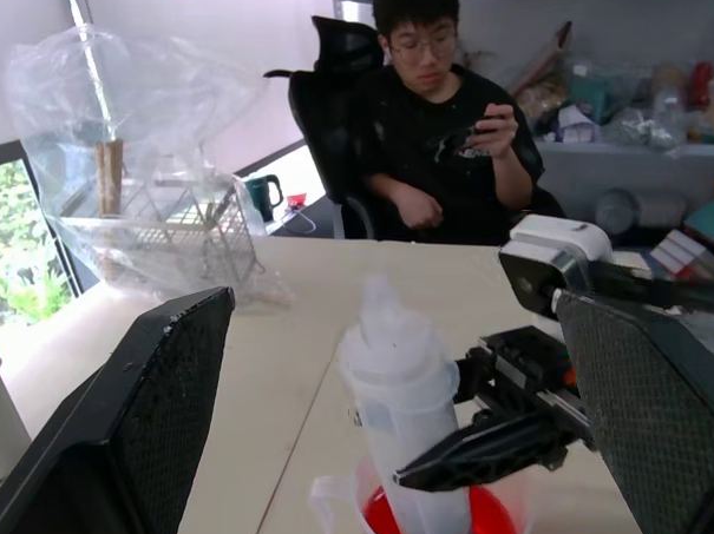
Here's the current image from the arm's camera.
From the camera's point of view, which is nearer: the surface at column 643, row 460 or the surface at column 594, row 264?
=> The surface at column 643, row 460
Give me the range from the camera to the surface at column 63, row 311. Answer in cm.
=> 59.9 cm
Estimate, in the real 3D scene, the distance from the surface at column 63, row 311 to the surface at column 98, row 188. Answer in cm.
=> 22.3 cm
